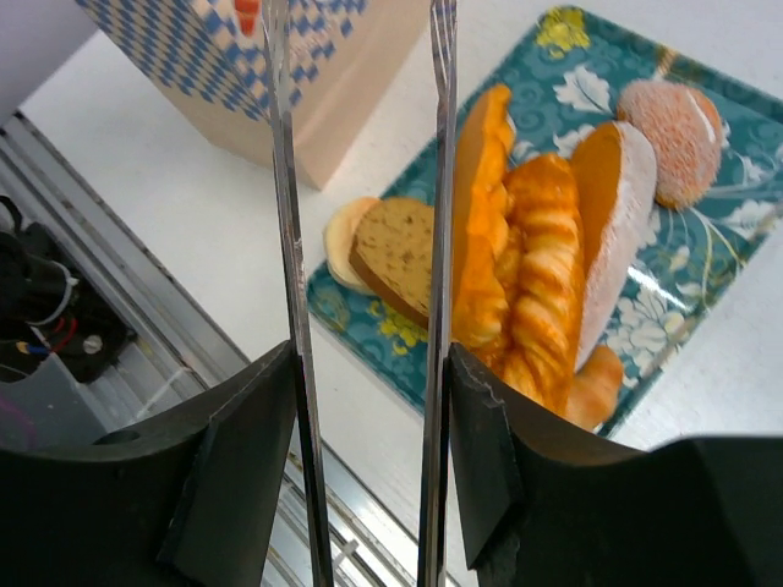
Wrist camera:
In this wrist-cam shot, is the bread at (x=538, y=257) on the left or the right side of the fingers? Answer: Looks like right.
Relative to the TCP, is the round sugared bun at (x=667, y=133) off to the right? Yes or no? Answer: yes
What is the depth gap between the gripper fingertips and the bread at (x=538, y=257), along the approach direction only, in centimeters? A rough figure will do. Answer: Close to 13 cm.
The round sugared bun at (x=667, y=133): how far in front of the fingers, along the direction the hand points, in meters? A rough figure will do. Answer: Something like 0.24 m.
